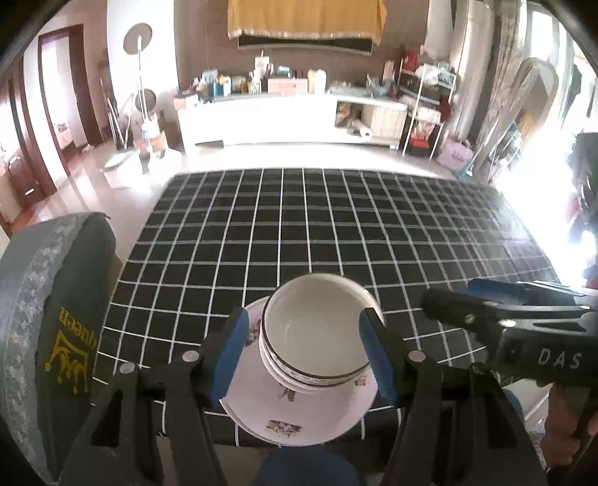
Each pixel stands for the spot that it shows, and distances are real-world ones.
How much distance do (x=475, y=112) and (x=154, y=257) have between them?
234.4 centimetres

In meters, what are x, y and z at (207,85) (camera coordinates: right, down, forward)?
(-0.650, -1.133, 1.168)

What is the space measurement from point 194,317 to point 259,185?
0.300 meters

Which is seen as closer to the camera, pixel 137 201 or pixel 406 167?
pixel 137 201

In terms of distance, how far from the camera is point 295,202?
0.422 metres

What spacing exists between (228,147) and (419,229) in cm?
157.0

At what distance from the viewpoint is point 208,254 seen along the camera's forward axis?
0.328m

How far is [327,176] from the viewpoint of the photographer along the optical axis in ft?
1.612

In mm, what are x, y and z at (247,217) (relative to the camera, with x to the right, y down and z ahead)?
(-96, -57, 386)

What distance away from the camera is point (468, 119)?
1344mm

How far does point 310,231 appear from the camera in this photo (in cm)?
37.3

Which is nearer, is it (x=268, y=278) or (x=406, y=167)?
(x=268, y=278)

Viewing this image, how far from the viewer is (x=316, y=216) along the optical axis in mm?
397

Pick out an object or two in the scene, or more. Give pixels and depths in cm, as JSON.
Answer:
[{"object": "flowered plate", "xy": [299, 415], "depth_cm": 18.4}, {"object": "tabletop", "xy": [336, 224], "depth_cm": 38.5}]

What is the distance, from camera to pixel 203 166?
1362mm

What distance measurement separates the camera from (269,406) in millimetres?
189

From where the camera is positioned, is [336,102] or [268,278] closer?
[268,278]

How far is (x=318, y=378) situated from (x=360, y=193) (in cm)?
40.3
